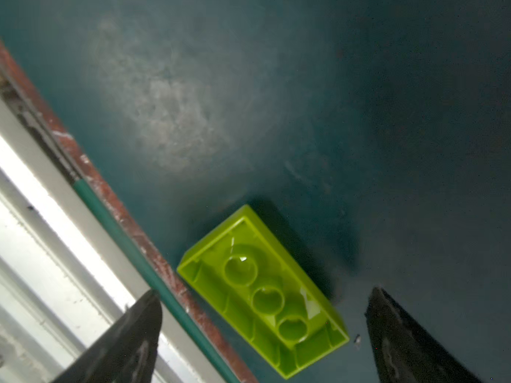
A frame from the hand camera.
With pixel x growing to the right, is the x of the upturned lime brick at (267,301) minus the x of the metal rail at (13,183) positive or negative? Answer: positive
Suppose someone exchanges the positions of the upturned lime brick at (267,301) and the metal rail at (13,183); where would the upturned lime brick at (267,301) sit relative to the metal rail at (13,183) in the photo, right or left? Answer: left
